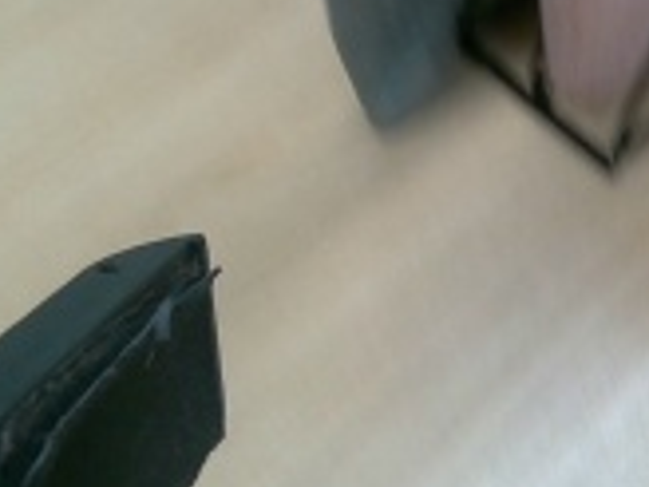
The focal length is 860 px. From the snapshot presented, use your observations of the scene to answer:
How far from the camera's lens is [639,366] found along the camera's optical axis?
0.654 ft

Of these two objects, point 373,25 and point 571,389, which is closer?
point 571,389

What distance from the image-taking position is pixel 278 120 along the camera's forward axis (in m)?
0.26

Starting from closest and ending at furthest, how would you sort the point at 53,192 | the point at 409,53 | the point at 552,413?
1. the point at 552,413
2. the point at 409,53
3. the point at 53,192

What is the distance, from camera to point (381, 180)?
244 millimetres

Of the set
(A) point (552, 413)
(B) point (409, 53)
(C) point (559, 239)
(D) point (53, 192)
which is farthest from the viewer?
(D) point (53, 192)

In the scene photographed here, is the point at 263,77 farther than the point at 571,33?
Yes

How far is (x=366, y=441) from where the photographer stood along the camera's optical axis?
21.0cm

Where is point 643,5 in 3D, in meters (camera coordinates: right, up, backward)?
(0.076, 0.058, -0.196)

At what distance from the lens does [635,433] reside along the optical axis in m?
0.19

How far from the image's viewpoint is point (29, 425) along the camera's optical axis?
6.7 cm

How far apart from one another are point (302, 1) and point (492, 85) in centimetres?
7.3

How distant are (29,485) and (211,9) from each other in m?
0.24

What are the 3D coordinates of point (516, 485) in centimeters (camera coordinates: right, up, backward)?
(4.4, -5.6, -19.5)

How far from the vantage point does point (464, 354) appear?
213 mm

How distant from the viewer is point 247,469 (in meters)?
0.21

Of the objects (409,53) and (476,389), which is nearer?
(476,389)

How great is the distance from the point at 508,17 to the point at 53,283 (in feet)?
0.50

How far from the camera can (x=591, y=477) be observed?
0.627 feet

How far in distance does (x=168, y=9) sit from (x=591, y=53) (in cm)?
14.9

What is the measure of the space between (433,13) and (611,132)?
0.200 ft

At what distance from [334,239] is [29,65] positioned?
12.6 centimetres

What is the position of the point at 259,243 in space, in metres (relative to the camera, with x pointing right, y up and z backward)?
(-0.017, 0.000, -0.244)
